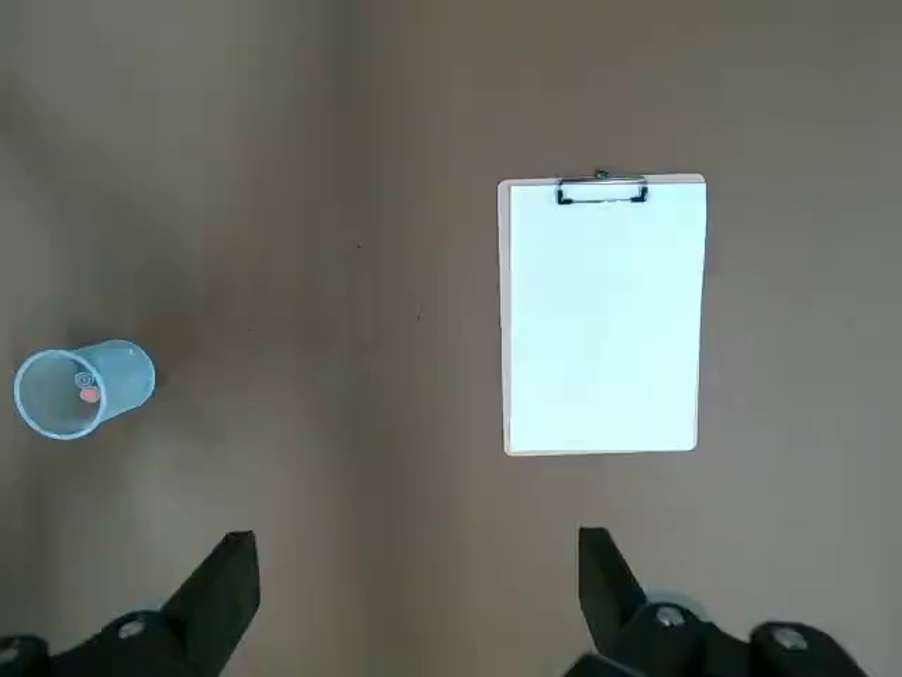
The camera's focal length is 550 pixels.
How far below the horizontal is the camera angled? about 82°
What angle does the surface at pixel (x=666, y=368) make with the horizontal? about 0°
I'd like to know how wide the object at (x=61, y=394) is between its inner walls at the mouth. about 8 cm
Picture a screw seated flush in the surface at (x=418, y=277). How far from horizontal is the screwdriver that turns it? about 90°
